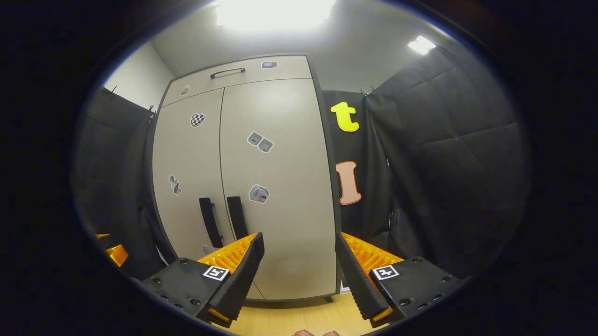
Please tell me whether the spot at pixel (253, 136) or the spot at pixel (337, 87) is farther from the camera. In terms of distance to the camera, between the spot at pixel (253, 136) and the spot at pixel (337, 87) the larger belongs to the spot at pixel (337, 87).
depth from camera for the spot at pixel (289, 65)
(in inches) Seen from the camera, the spot at pixel (289, 65) lies at a depth of 13.7in.
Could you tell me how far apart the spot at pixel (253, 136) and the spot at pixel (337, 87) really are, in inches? The real-world distance between the spot at pixel (253, 136) and the spot at pixel (337, 87) is approximately 44.0in.
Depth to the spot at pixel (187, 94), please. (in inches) From where the picture was taken, the spot at pixel (187, 94) is about 12.4in away.
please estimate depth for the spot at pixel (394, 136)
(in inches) The spot at pixel (394, 136) has a depth from the camera of 32.3in.
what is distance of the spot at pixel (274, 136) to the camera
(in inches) The camera sees the spot at pixel (274, 136) at a depth of 12.9in.
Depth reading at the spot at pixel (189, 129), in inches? The camera is separated from the spot at pixel (189, 129) by 12.2in.
